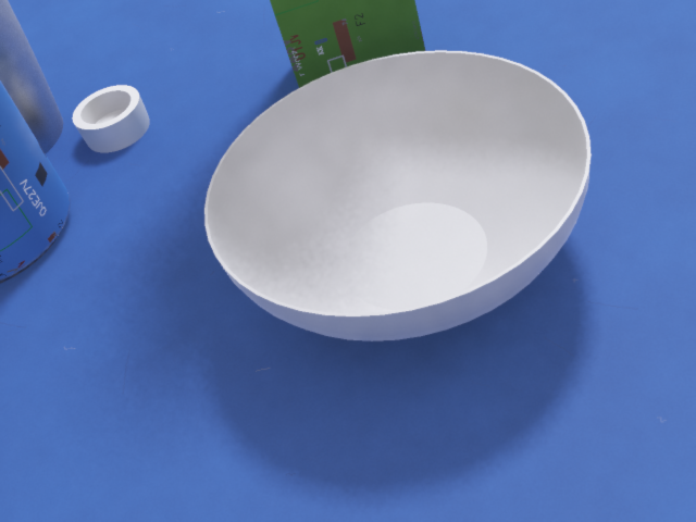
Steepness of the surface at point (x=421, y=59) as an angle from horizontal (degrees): 84°
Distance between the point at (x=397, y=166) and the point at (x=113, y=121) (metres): 0.15 m
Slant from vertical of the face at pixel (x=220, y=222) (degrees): 15°
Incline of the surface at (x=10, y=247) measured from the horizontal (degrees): 90°
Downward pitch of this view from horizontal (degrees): 44°
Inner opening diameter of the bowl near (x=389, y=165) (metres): 0.13 m
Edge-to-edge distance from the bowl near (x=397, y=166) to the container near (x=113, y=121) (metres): 0.11 m
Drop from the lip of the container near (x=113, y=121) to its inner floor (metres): 0.01 m
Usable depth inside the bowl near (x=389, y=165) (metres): 0.04 m
